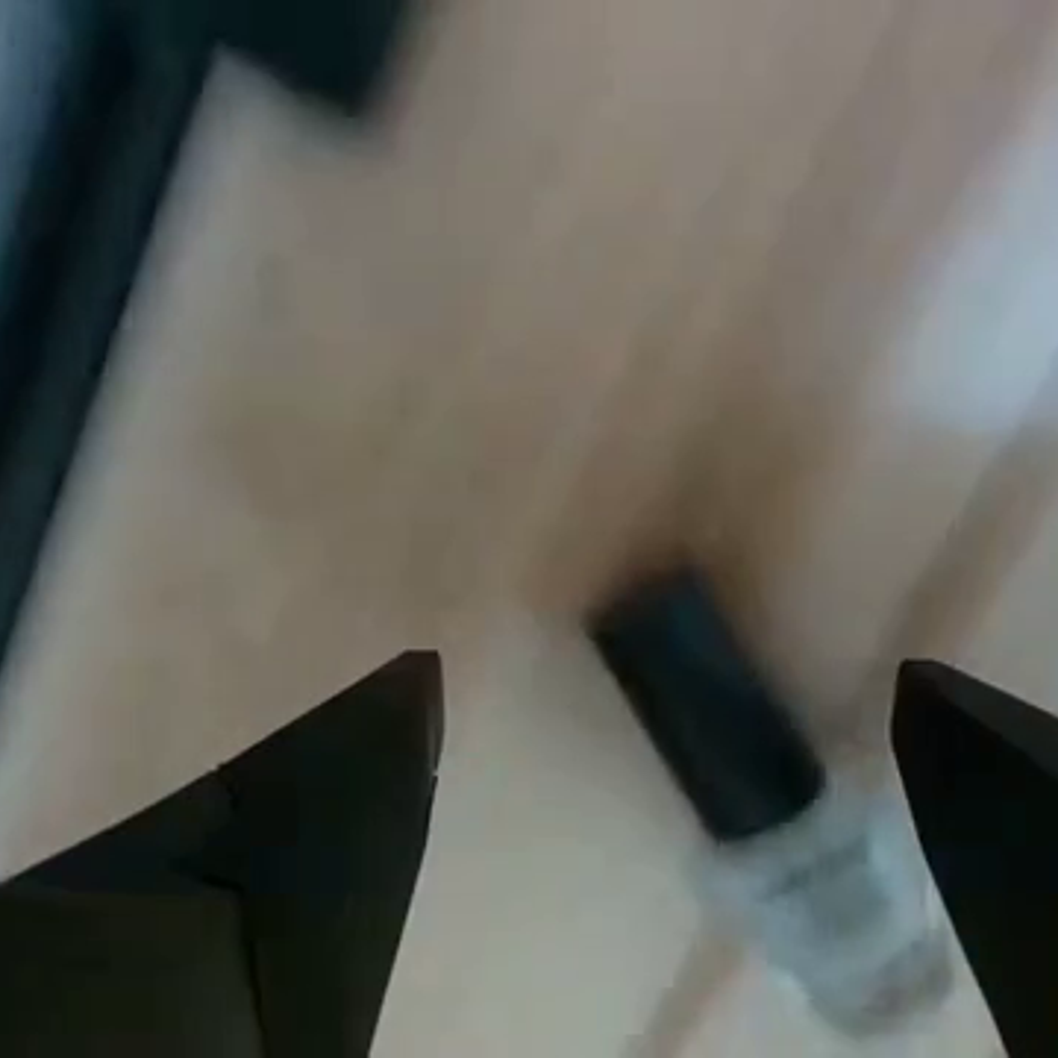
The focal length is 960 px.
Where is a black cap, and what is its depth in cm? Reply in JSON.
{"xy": [756, 794], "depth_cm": 12.9}
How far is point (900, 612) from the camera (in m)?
0.131
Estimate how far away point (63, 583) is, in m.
0.141
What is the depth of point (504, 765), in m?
0.142
